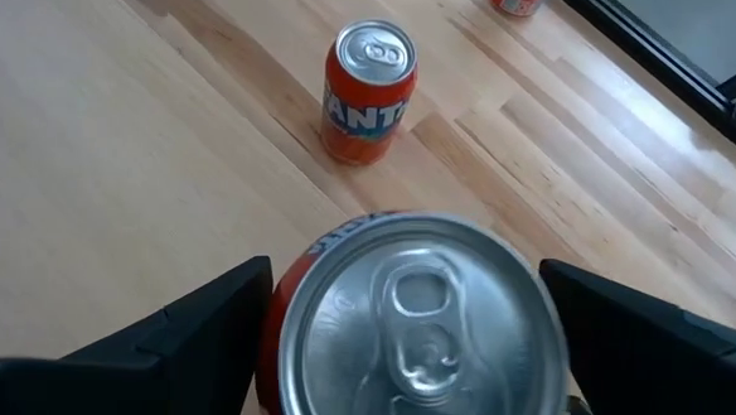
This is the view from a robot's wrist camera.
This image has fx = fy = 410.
Query: Tell me how far into the scene point (598, 37) sits, measured from the camera. Use centimetres. Round it.
Result: 47 cm
Query: how far away is the red can seen at (406, 323) from the camera in this shot
Use centimetres. Round it.
Result: 8 cm
Query: Can you tell me which is farther away, point (109, 273) or point (338, 357)?
Result: Point (109, 273)
Query: I want to know how far point (606, 1) is from the camera. Use centimetres. Round it.
Result: 47 cm
Query: Where along the depth axis is point (247, 43), counting from the camera? Use centimetres. Round it.
Result: 41 cm
Query: how far between the red can seen at (406, 323) and point (109, 273)
Use centimetres. Round it.
Result: 16 cm
Query: Checking: how far is point (625, 48) from my camera right now? Use centimetres. Round it.
Result: 47 cm
Query: Please compute the straight-line distance between point (517, 30) and point (338, 357). Use centimetres. Round it.
Result: 48 cm
